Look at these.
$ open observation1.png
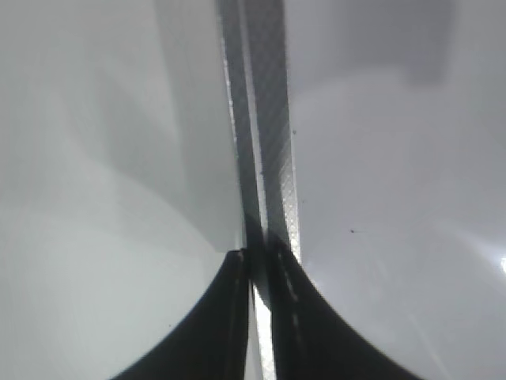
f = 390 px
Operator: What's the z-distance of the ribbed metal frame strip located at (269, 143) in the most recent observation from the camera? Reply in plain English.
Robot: 12.1 cm or so.
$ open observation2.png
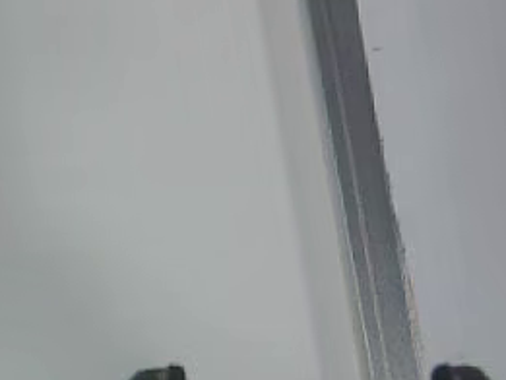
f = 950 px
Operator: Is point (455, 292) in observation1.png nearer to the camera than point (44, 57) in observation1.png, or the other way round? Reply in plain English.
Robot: Point (44, 57) in observation1.png, by the look of it.
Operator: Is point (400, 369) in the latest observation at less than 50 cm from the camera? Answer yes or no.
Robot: yes
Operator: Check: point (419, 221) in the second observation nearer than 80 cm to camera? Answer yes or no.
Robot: yes
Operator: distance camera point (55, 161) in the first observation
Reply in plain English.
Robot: About 12.4 cm.
